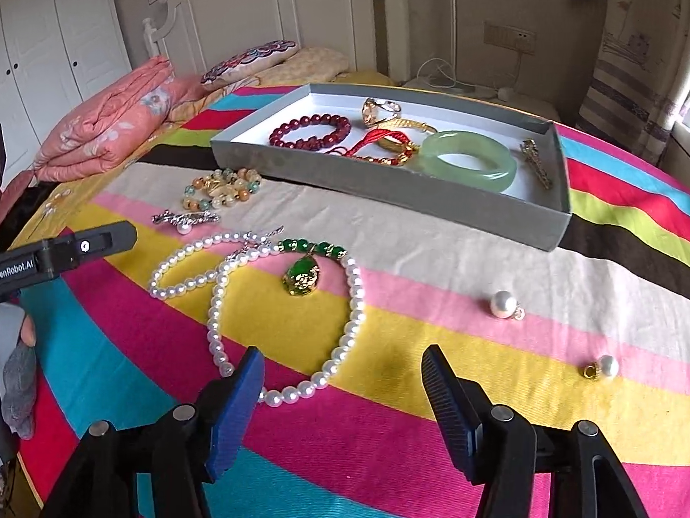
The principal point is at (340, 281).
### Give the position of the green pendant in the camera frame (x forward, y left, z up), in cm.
(16.2, 2.1, 0.0)

